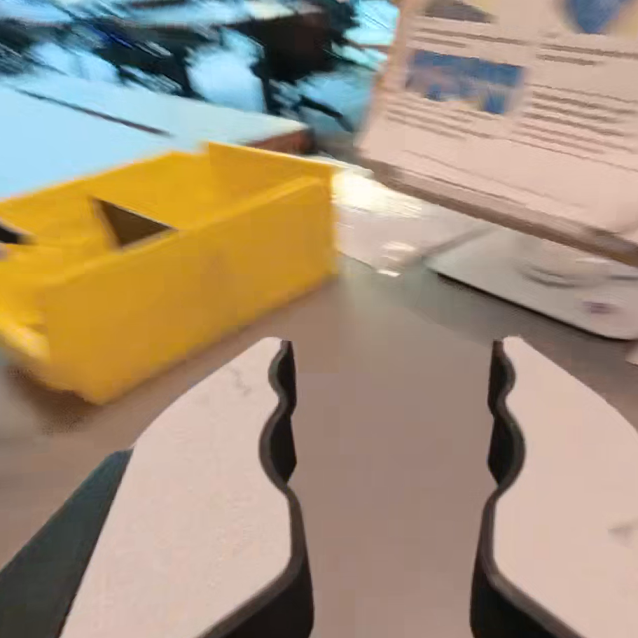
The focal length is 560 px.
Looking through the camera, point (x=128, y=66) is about 484.8 cm away.
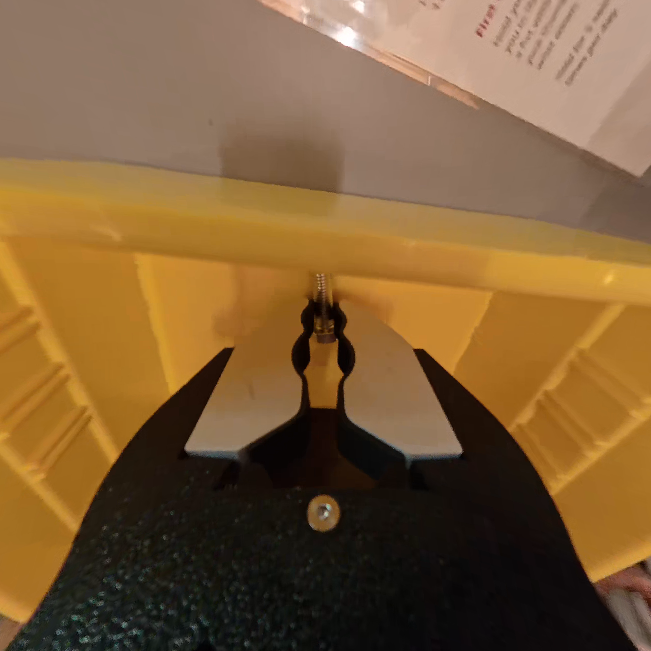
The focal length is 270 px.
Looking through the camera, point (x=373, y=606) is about 3.9 cm away.
